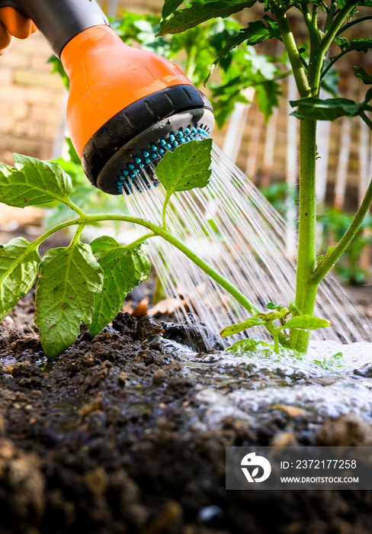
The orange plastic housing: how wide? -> ~5.2 cm
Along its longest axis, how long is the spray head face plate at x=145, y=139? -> ~7.0 cm
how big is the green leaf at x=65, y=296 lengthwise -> ~5.7 cm
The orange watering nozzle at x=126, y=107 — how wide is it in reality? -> ~6.4 cm
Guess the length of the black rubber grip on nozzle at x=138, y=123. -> ~6.5 cm
